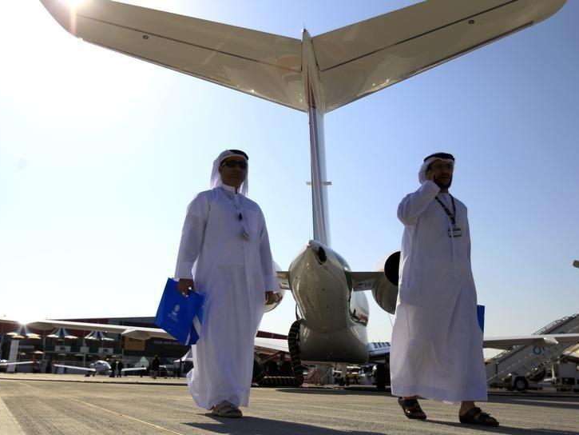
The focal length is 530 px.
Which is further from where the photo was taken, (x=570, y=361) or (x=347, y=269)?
(x=570, y=361)

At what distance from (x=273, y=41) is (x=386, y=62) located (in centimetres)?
245

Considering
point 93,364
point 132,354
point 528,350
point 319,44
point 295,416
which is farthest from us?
point 132,354

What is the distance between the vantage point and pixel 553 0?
8.19 meters

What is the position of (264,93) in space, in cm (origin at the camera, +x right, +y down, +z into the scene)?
(-58, -291, 1235)

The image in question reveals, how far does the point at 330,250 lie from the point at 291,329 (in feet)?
13.5

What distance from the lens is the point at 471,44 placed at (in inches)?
373

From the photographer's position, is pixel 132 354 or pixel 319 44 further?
pixel 132 354

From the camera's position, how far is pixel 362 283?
44.8 feet

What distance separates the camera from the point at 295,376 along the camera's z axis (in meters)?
16.6

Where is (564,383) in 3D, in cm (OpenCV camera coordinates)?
(1252, 755, 2385)

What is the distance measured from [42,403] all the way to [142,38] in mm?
6955

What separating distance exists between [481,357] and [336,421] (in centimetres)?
131

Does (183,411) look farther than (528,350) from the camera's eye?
No

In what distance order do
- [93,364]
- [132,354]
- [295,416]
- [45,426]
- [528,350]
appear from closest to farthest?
[45,426] < [295,416] < [528,350] < [93,364] < [132,354]

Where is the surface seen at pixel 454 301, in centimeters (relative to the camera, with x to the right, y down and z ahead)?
(126, 64, 401)

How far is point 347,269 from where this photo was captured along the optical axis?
12.4m

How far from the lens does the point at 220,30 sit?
9.94m

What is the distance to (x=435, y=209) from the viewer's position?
14.3 feet

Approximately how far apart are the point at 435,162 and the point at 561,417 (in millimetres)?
2223

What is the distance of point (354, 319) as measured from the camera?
15.1 metres

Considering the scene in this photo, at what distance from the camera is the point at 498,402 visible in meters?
7.26

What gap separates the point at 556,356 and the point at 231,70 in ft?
67.4
